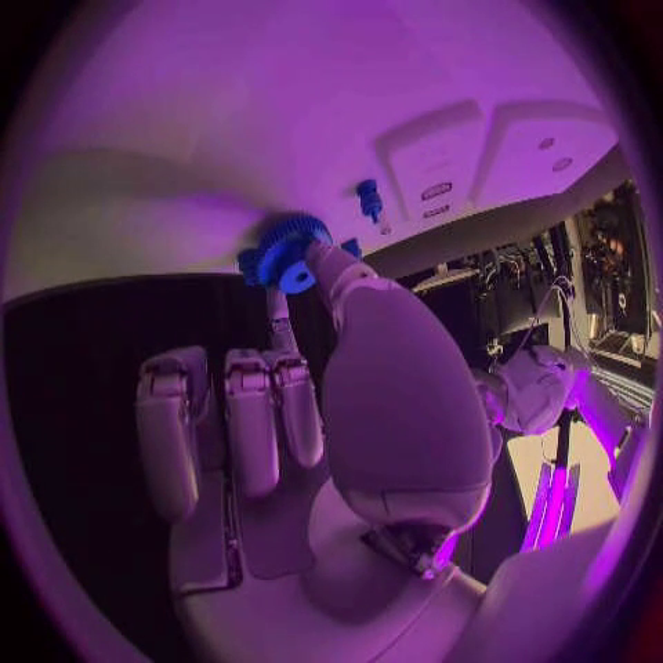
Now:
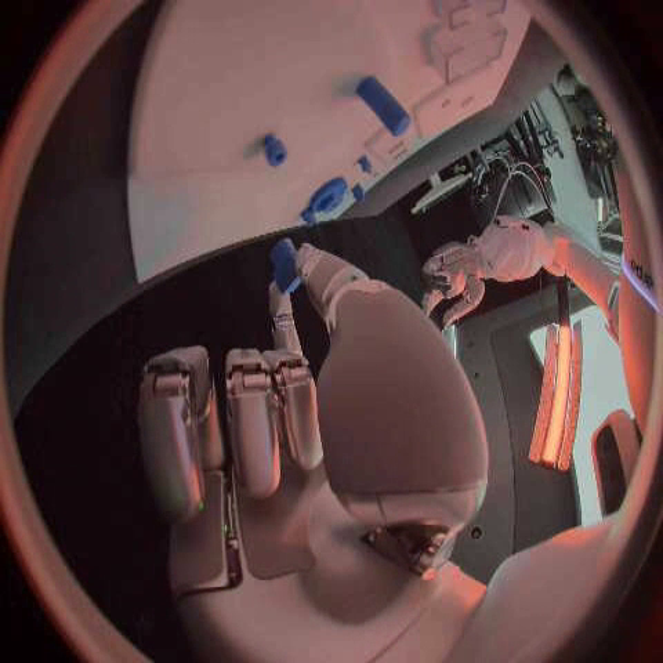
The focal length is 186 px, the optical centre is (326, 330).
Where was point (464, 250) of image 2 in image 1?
[487, 388]
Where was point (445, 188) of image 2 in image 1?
[450, 277]
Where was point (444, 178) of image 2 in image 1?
[450, 268]
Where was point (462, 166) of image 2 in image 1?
[470, 261]
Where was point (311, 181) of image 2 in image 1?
[236, 198]
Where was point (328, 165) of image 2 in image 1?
[273, 162]
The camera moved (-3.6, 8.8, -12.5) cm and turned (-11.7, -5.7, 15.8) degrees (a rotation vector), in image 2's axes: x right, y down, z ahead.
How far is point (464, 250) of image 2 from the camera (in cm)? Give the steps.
In image 1: (487, 388)
Lens distortion: too large to triangulate
Depth ≈ 29.4 cm
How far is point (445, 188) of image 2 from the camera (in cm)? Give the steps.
In image 1: (450, 277)
Lens distortion: too large to triangulate
Depth ≈ 120.6 cm
